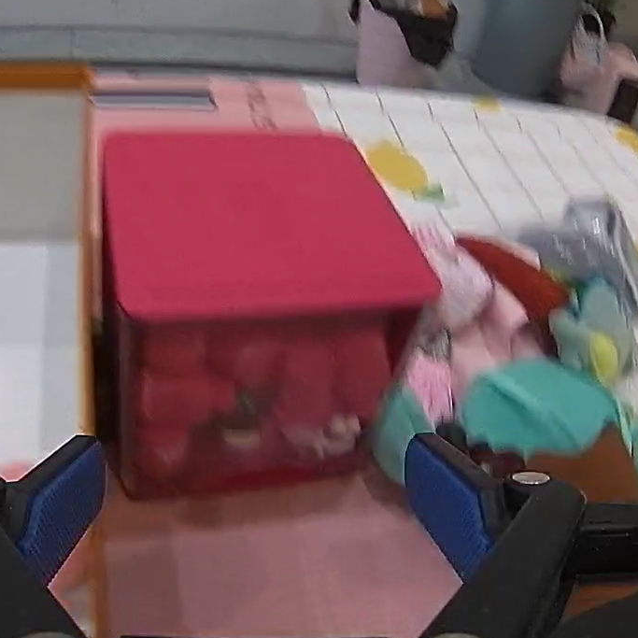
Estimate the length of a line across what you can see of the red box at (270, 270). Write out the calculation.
Actual size ≈ 15.5 cm
Edge pixels: (268, 132), (274, 483)
Size in pixels = √((274 - 268)² + (483 - 132)²) = 351 px
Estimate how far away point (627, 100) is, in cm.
145.3
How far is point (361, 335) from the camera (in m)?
0.262
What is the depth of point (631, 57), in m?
1.504
